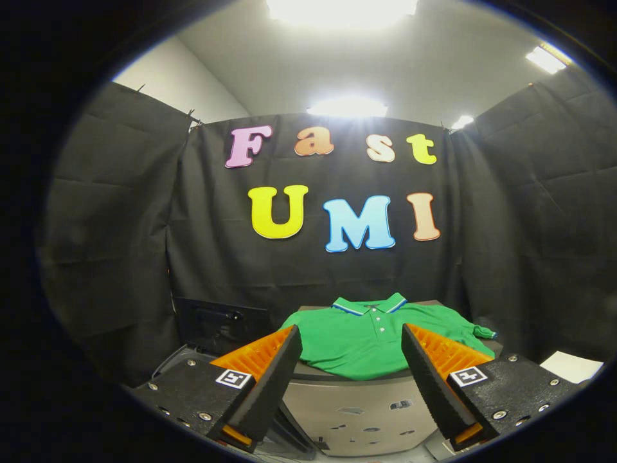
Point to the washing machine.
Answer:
(356, 405)

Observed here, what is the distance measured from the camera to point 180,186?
1052 mm

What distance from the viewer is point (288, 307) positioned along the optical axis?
1015mm

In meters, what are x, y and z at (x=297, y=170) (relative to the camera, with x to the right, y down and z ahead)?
(-0.075, -0.392, 1.141)

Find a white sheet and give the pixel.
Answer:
(572, 366)

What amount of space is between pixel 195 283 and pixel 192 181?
2.108 ft

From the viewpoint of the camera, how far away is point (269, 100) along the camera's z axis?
2.33m

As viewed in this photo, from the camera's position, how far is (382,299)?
0.96 meters

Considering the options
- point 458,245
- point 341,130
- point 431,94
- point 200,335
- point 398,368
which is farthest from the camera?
point 431,94

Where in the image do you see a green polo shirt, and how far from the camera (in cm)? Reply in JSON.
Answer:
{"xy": [362, 337], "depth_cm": 31.6}

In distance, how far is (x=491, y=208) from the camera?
2.300ft

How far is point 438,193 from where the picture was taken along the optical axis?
3.169 ft

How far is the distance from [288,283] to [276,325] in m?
0.27

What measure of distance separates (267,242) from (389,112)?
109.99 inches

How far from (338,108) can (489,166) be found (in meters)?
2.40

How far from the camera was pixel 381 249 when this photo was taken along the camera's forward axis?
99.7 cm

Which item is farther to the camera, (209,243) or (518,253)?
(209,243)

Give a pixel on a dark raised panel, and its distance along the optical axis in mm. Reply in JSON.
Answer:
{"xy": [221, 325], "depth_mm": 522}

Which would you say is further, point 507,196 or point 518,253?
point 507,196

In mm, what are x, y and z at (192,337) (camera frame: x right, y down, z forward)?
(-417, 383, 539)

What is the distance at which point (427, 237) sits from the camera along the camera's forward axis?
95.0cm
